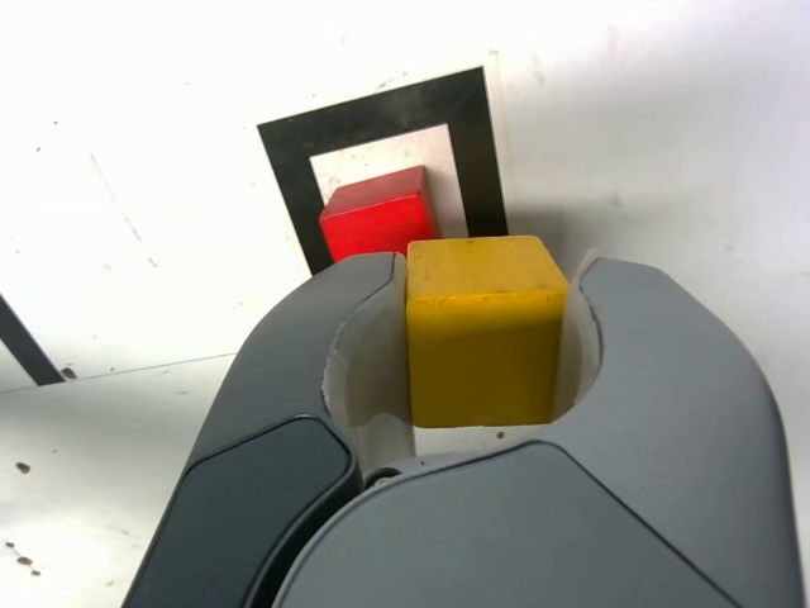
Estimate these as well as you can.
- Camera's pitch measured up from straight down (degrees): 30 degrees
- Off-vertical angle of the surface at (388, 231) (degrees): 88 degrees
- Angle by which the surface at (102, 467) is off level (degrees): 0 degrees
